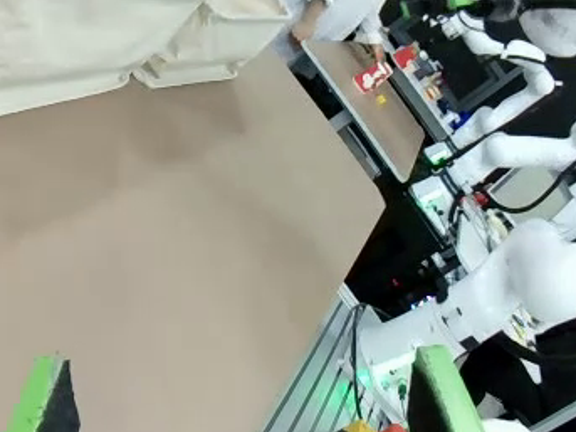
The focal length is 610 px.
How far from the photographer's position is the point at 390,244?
2.07 m

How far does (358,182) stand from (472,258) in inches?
48.71

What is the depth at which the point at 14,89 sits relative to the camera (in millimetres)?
407

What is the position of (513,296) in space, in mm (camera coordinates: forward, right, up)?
(936, 365, -131)

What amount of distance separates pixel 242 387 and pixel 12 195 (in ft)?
0.77

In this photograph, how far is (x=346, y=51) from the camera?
2.48 m

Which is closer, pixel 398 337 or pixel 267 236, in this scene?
pixel 267 236

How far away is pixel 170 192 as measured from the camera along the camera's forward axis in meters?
0.56

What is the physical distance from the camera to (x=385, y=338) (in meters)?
1.03

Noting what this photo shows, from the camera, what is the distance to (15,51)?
0.36m

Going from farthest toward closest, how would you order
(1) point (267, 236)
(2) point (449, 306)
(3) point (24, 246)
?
(2) point (449, 306) > (1) point (267, 236) > (3) point (24, 246)

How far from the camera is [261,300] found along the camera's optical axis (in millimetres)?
582

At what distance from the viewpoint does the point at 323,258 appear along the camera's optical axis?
29.86 inches

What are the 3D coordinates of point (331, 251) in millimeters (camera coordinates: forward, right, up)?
(794, 57, -46)

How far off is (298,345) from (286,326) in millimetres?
22

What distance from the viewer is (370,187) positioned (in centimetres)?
114.4

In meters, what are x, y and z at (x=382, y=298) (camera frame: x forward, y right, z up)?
(2.219, 0.349, -0.303)

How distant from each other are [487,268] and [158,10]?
0.71 meters

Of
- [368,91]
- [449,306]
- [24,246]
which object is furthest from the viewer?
[368,91]

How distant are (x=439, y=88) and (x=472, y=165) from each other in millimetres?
2660

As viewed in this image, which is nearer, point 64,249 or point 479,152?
point 64,249

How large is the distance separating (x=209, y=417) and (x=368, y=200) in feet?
2.32

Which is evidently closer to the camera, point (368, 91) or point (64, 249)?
point (64, 249)
